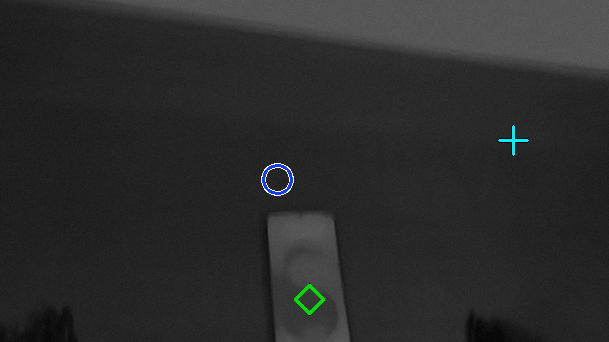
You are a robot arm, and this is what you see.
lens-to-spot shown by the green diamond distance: 42.0 centimetres.
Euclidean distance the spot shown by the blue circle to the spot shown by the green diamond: 13.5 centimetres.
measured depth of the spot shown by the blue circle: 47.8 centimetres.
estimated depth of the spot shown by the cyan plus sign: 58.4 centimetres.
